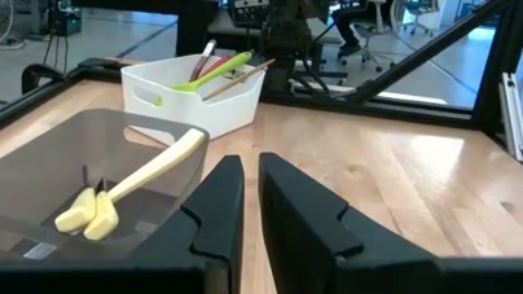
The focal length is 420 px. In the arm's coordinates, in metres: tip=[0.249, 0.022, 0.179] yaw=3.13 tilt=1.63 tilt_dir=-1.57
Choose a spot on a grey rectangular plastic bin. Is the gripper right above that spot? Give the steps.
Grey rectangular plastic bin: at (13, 198)
Spot straight below the gripper: below the picture
Offset right in the picture ≈ -0.157 m
Offset up in the picture ≈ 0.199 m
Picture right, in the arm's axes = (cos(yaw), sin(yaw)) = (cos(3.13), sin(3.13)) = (-1.000, 0.012)
Picture up, in the arm's axes = (-sin(yaw), cos(yaw)) = (-0.012, -1.000)
Move = offset right * picture right + offset up * picture up = -0.157 * (-1.000, 0.012) + 0.199 * (-0.012, -1.000) = (0.155, -0.201) m
Target = tip + move = (0.249, 0.022) + (0.155, -0.201) = (0.404, -0.179) m
Length of the move = sqrt(0.155^2 + (-0.201)^2) = 0.254 m
Lined up (within 0.02 m)? 0.254 >= 0.02, so no
